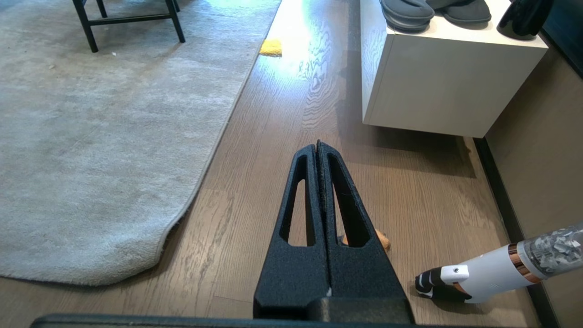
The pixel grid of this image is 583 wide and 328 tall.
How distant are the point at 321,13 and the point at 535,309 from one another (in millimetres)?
1670

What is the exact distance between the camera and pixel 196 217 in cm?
82.5

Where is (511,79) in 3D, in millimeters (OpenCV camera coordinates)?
(584, -220, 773)

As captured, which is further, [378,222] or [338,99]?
[338,99]

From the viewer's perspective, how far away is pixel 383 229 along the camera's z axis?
2.688 feet

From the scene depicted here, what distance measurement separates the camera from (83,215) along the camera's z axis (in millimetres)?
808

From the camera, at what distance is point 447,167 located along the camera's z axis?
98.3cm

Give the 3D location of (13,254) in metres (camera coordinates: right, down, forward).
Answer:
(-0.704, 0.236, 0.732)

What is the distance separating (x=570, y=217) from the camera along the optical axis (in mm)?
632

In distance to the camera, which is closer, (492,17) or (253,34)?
(492,17)

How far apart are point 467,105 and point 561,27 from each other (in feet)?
0.863

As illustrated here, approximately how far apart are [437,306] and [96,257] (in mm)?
829

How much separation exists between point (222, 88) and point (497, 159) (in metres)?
1.023

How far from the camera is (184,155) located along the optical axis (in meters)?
0.963

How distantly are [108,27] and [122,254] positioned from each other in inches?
52.95

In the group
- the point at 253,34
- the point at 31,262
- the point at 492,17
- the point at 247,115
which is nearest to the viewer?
the point at 31,262

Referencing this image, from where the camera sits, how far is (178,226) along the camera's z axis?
80.4 centimetres

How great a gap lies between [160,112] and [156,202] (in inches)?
16.19

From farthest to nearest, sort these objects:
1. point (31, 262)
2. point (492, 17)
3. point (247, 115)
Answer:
point (247, 115) > point (492, 17) > point (31, 262)

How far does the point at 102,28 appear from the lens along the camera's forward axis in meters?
1.502

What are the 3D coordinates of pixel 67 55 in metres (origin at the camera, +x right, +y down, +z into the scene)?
(-1.026, -0.482, 1.326)

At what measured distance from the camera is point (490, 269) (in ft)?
1.871

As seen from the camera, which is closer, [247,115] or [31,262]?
[31,262]
